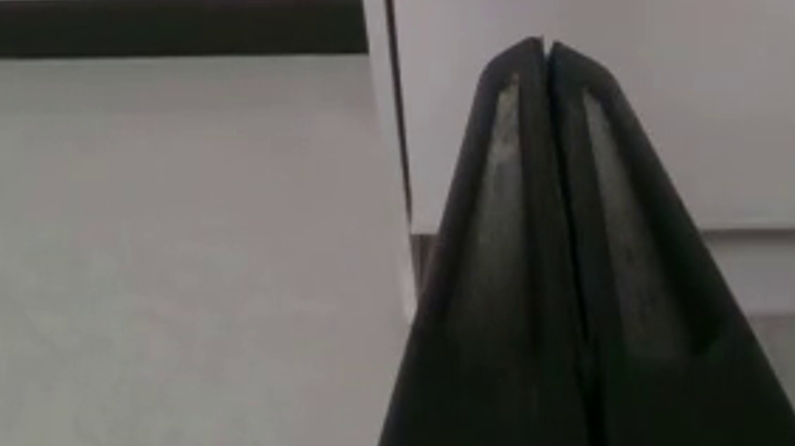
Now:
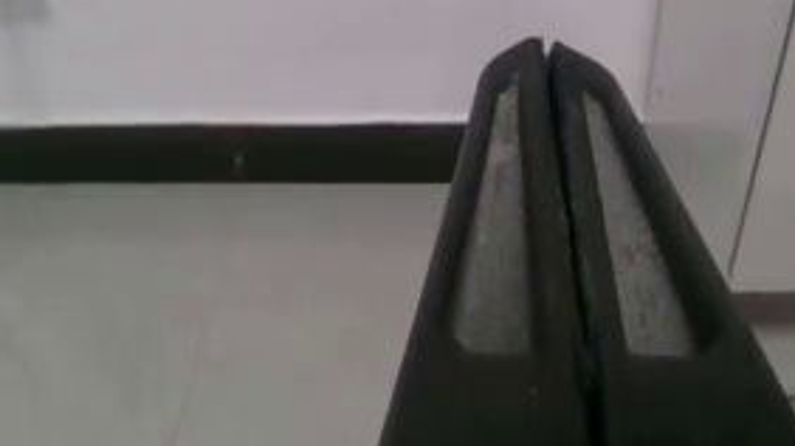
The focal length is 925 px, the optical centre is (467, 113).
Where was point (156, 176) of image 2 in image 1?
out of view
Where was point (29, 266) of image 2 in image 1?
out of view
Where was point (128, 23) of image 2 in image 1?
out of view
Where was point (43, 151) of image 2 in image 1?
out of view
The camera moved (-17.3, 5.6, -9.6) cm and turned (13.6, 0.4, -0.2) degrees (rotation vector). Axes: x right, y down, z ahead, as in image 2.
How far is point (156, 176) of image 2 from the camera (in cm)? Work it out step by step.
Same point in image 1: out of view, so can't triangulate
Depth ~ 66.2 cm
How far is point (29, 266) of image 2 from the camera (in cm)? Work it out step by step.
Same point in image 1: out of view, so can't triangulate
Depth ~ 62.3 cm
